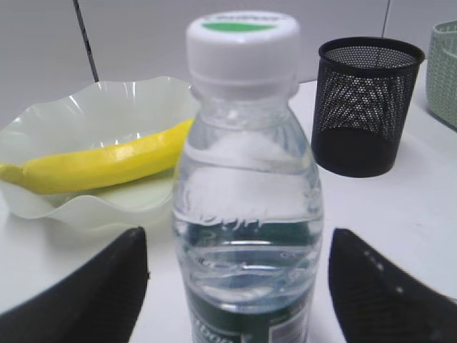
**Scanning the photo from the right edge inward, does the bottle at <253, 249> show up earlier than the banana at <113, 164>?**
Yes.

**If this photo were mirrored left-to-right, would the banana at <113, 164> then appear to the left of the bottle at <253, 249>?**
No.

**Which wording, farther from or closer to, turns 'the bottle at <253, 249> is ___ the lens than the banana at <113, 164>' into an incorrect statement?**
Farther from.

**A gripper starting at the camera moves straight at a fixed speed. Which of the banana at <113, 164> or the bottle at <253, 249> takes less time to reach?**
The bottle.

